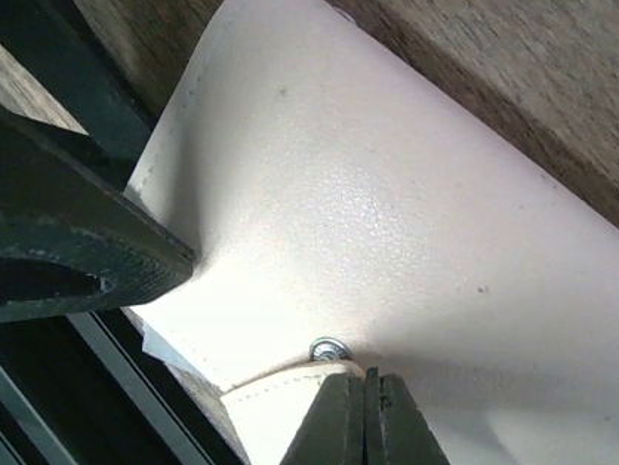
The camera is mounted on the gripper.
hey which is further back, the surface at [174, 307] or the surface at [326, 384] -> The surface at [174, 307] is further away.
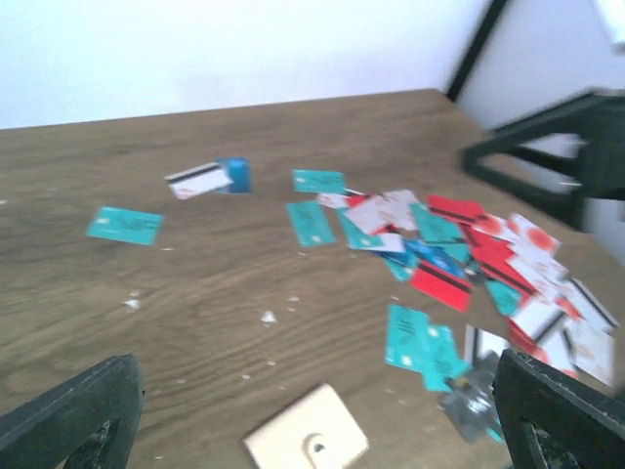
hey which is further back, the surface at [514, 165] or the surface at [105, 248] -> The surface at [514, 165] is further away.
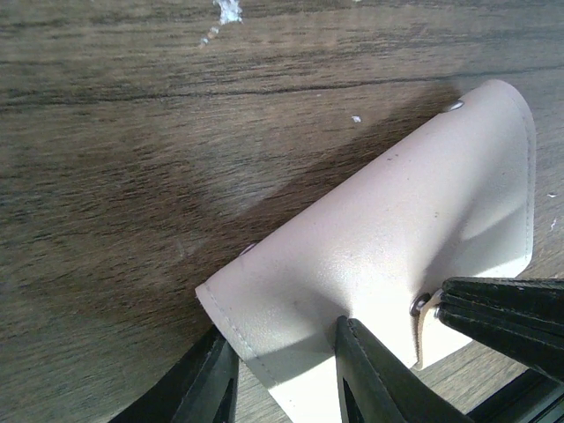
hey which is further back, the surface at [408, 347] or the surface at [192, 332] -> The surface at [408, 347] is further away.
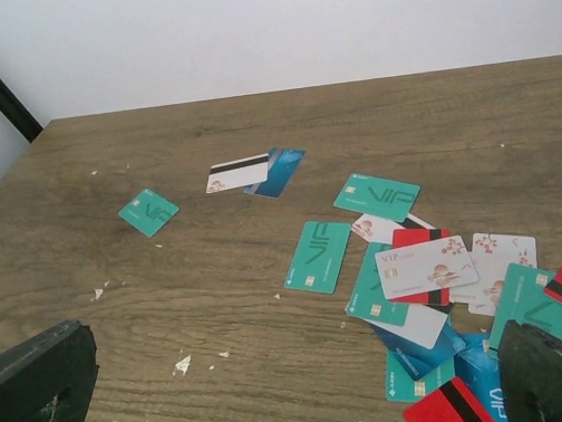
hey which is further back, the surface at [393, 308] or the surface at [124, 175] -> The surface at [124, 175] is further away.
